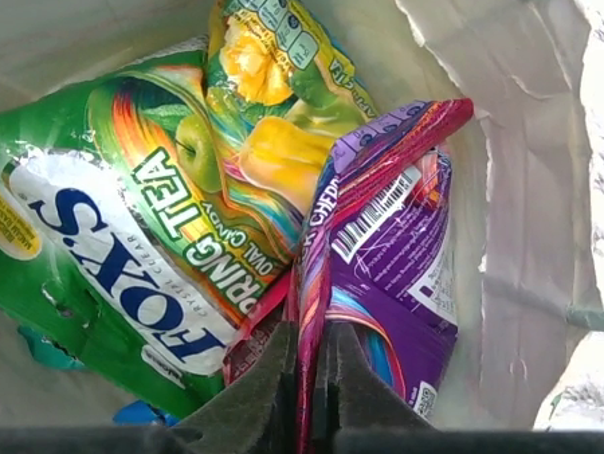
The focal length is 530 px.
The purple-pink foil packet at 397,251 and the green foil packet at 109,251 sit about 8.5 cm from each other.
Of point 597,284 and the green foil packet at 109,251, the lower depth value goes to the green foil packet at 109,251.
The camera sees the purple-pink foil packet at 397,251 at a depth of 16.2 cm.
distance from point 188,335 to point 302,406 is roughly 8.6 cm
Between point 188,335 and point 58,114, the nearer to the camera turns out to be point 58,114.
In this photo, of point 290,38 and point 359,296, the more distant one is point 290,38.
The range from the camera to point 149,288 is 16.3 cm.
